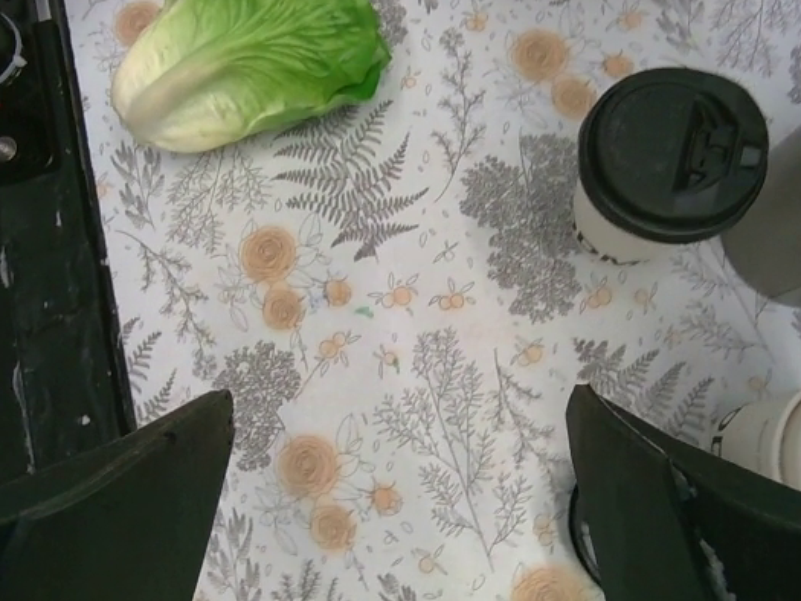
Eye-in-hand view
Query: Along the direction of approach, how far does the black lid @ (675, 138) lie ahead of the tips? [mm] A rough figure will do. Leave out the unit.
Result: 172
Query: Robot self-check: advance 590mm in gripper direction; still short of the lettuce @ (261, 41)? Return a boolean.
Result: false
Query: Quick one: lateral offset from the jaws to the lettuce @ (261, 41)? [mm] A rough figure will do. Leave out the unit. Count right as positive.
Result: -85
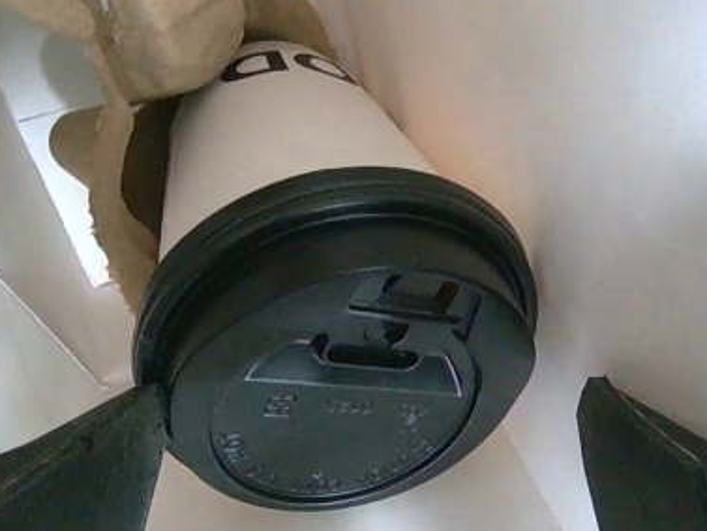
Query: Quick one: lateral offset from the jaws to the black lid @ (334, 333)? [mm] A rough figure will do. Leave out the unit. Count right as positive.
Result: -7
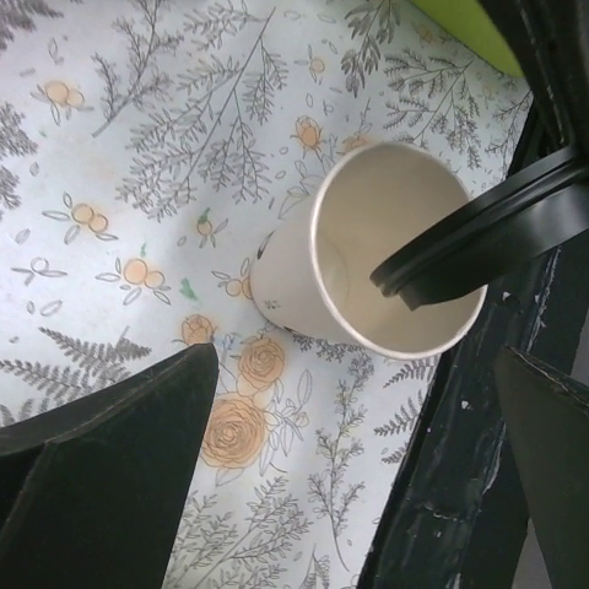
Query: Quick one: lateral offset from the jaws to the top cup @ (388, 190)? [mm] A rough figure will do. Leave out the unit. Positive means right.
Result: 13
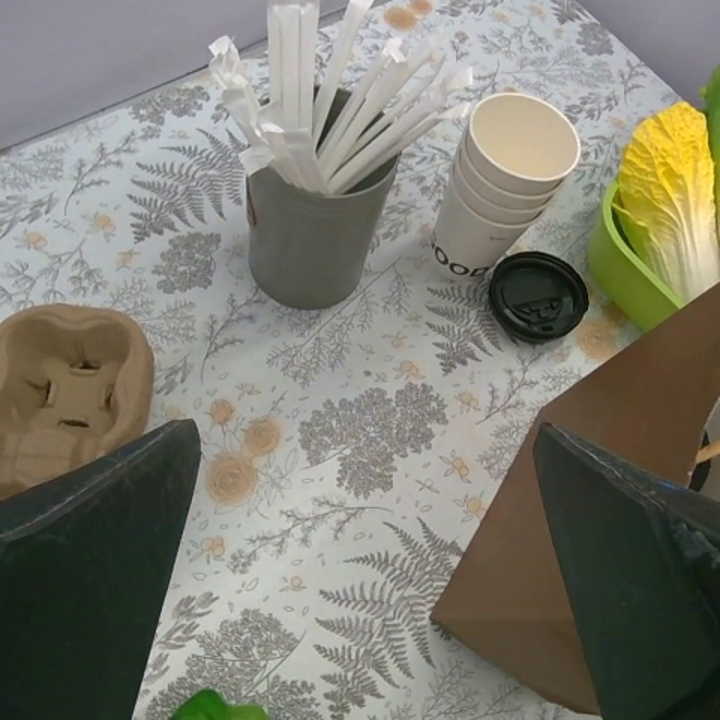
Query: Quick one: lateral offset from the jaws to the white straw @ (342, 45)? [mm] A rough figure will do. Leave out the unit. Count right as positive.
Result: -21
